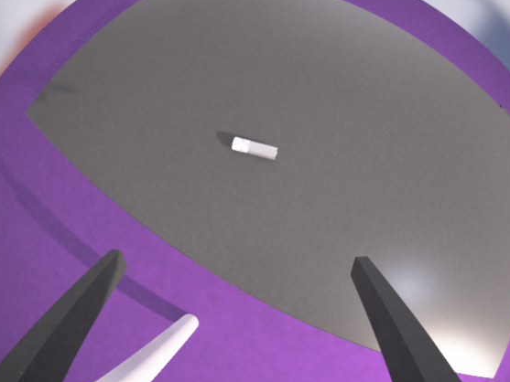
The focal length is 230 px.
if the hand moves 100mm straight ahead, does it still fall short of the battery near (255, 148)
yes
if the hand moves 300mm straight ahead, does it still fall short of point (157, 230)
no
if the hand moves 600mm straight ahead, does it still fall short of point (261, 158)
no
if the hand moves 200mm straight ahead, does it still fall short of point (378, 216)
yes
